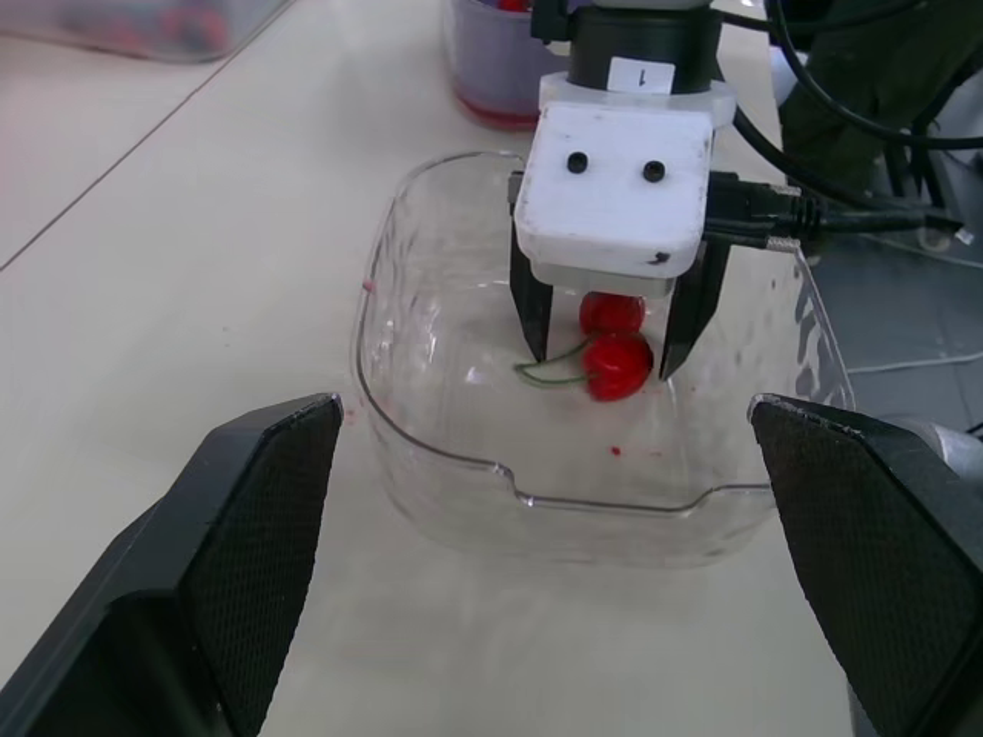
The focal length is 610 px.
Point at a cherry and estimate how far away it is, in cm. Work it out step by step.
Pixel: (605, 313)
Edges: (579, 313), (644, 313)
Span in pixels = 644 - 579 = 65 px
True span ~ 2.9 cm
Depth = focal length * true span / span in pixels = 610 * 2.9 / 65 = 27.2 cm
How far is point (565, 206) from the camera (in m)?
0.136
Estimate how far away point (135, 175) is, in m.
0.342
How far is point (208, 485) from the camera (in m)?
0.066
